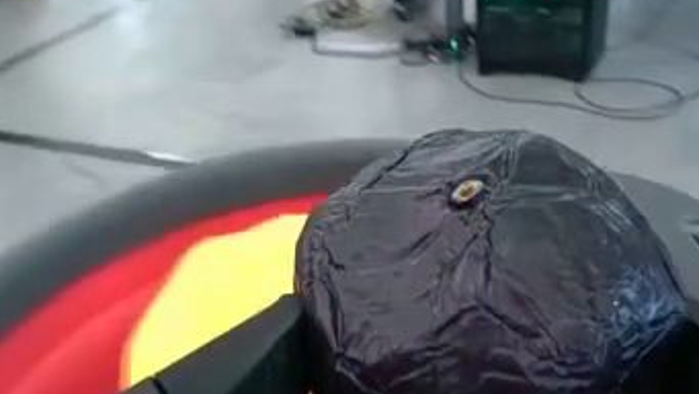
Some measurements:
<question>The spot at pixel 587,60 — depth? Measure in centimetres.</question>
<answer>253.6</answer>
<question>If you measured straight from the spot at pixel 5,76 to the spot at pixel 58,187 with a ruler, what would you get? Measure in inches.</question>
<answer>45.6</answer>
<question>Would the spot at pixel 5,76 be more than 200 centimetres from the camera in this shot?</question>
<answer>yes</answer>
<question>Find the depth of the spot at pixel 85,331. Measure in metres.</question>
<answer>0.203</answer>
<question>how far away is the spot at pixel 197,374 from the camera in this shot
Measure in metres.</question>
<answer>0.078</answer>
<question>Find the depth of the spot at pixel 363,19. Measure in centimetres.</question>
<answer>336.6</answer>
